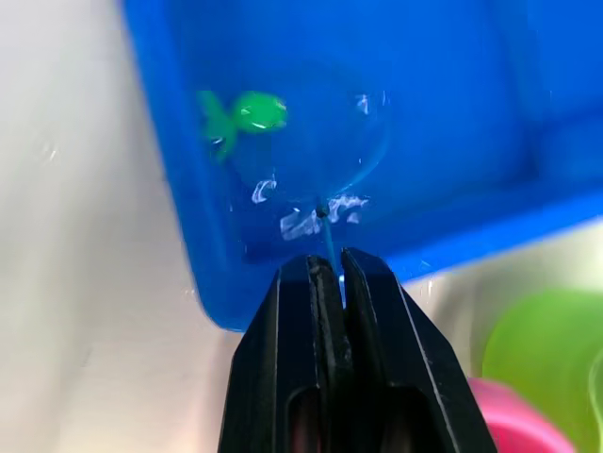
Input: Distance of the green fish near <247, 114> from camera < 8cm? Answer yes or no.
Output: No.
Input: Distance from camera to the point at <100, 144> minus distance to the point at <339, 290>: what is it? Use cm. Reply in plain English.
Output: Around 10.4cm deeper.
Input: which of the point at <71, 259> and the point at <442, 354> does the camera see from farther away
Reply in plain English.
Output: The point at <71, 259> is more distant.
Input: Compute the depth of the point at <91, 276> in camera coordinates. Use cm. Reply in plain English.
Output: The camera is 17.9cm from the point at <91, 276>.
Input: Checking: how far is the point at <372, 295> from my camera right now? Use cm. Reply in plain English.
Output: 6.8cm, roughly.
